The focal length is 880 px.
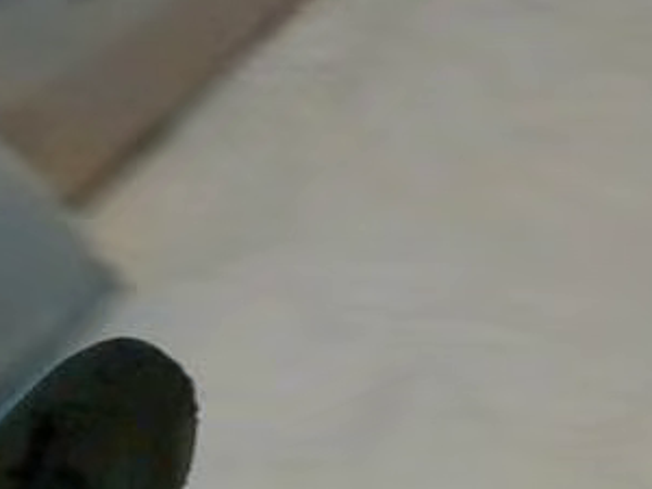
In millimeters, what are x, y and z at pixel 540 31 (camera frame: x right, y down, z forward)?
(187, -185, 773)

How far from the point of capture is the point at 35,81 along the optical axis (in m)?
0.568

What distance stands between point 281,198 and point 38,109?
15.5cm

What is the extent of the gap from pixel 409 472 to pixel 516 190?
0.232 metres

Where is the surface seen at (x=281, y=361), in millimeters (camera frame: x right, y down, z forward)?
(-20, 54, 402)

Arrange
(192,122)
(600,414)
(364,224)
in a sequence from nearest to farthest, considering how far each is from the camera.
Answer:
(600,414), (364,224), (192,122)

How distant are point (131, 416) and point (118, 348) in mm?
13

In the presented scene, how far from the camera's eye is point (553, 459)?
1.018 feet

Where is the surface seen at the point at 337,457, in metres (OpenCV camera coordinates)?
(0.005, 0.082, 0.335)

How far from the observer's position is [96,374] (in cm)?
9.1

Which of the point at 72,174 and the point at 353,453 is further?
the point at 72,174

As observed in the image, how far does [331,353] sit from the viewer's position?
39.9 cm

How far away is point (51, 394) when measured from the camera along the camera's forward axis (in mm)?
85

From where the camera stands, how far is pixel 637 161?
1.662 feet

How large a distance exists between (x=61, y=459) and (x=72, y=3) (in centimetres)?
57.3

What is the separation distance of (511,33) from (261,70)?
0.227 m

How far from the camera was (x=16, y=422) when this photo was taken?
0.079 metres

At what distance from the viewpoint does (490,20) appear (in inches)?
32.24

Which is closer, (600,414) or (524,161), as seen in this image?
(600,414)

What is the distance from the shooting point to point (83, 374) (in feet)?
0.294

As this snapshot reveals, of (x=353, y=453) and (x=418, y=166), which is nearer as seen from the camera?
(x=353, y=453)

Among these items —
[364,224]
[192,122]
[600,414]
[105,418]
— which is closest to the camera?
[105,418]

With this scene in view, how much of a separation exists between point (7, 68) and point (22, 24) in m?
0.034
